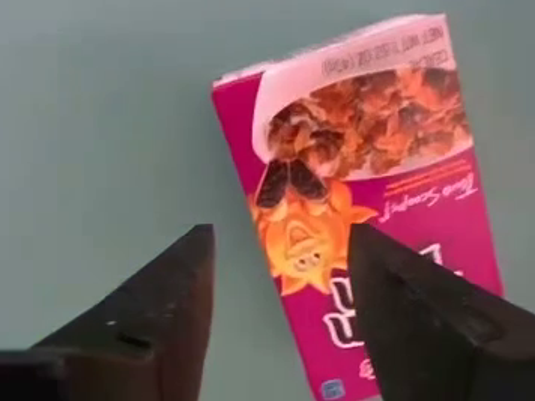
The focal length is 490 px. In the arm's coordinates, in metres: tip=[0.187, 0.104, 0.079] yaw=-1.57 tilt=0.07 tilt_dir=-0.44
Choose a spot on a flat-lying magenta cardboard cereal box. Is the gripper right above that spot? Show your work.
Flat-lying magenta cardboard cereal box: at (371, 185)
Going straight down, the gripper lands at: (276, 191)
Offset right in the image ≈ 0.029 m
Offset up in the image ≈ 0.002 m
Image right, in the arm's axes = (cos(yaw), sin(yaw)) = (cos(-1.57), sin(-1.57)) = (0.001, -1.000)
Image up, in the arm's axes = (-sin(yaw), cos(yaw)) = (1.000, 0.001)
Move = offset right × image right + offset up × image up = 0.029 × (0.001, -1.000) + 0.002 × (1.000, 0.001) = (0.002, -0.029) m
Goal = tip + move = (0.187, 0.104) + (0.002, -0.029) = (0.189, 0.075) m
Distance to move = √(0.002² + (-0.029)²) = 0.029 m
Lined up (within 0.02 m)? 0.029 ≥ 0.02, so no
